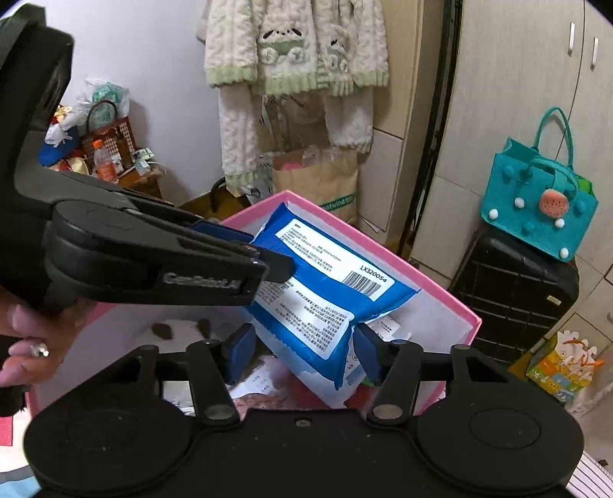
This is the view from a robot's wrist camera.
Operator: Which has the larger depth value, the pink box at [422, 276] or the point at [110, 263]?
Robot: the pink box at [422, 276]
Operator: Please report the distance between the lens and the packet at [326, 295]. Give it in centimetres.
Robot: approximately 15.8 centimetres
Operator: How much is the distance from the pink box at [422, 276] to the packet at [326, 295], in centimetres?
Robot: approximately 8.1 centimetres
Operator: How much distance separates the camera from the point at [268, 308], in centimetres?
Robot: approximately 16.9 centimetres
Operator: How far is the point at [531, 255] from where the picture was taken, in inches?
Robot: approximately 21.5 inches
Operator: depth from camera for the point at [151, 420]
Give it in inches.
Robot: approximately 1.9 inches
